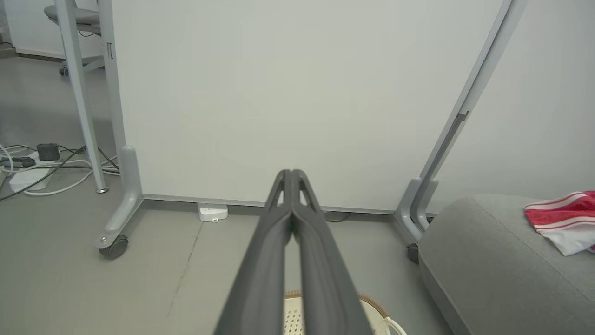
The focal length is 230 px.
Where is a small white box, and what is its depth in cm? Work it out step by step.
Location: (211, 212)
Opposite edges: (199, 212), (227, 214)
Apparent span = sqrt((227 - 199)**2 + (214 - 212)**2) = 28 px
True span ~ 9.3 cm
Distance = focal length * true span / apparent span = 230 * 9.3 / 28 = 76.4 cm
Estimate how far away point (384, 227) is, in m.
0.925
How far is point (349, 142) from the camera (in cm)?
72.3
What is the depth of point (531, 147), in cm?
82.6
